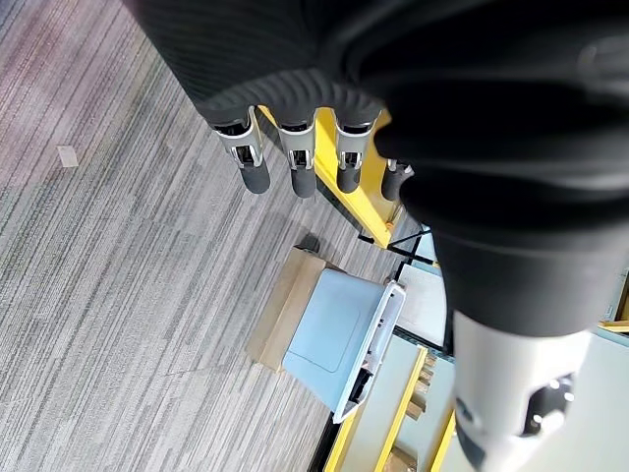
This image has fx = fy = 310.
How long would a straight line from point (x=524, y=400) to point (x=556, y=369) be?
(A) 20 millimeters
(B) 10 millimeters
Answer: B
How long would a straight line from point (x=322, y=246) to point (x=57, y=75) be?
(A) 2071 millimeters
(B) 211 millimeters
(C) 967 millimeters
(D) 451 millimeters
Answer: C
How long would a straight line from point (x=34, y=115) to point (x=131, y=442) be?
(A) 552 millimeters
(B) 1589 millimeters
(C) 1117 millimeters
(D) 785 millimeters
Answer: D
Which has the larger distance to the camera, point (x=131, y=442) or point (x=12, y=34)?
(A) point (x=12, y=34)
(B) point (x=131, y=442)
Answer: B
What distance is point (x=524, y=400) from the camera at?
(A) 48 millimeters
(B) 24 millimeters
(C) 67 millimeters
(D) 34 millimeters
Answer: C
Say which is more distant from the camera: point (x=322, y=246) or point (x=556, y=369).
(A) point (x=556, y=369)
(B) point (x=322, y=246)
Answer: B
